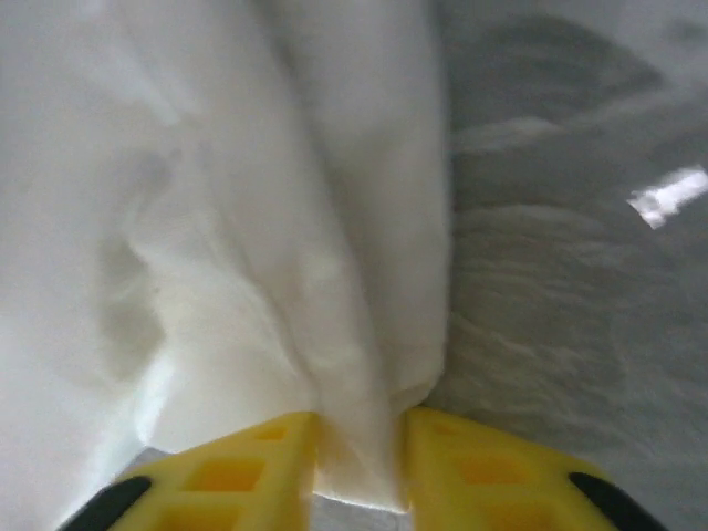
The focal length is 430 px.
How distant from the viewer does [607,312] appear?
0.069 metres

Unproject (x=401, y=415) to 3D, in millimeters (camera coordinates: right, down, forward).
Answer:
(9, 30, 85)

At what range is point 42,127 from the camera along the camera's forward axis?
3.05 inches

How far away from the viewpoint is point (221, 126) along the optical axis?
0.068m

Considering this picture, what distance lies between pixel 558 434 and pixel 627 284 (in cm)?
3.5

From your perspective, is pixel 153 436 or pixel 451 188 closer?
pixel 451 188

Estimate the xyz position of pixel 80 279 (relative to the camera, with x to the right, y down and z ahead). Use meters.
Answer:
(-0.056, 0.003, 0.088)

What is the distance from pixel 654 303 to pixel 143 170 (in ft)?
0.288

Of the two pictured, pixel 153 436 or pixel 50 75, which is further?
pixel 153 436

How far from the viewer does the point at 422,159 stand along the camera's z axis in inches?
2.47

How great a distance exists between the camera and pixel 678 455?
7.8 cm

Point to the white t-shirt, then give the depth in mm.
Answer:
(278, 221), 71 mm

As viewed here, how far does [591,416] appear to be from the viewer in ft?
0.259

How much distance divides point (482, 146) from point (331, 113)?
22mm

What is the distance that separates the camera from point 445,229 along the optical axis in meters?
0.068

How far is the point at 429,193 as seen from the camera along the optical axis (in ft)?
0.213

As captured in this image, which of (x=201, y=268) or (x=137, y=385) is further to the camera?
(x=137, y=385)

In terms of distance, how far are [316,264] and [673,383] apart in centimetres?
6.3
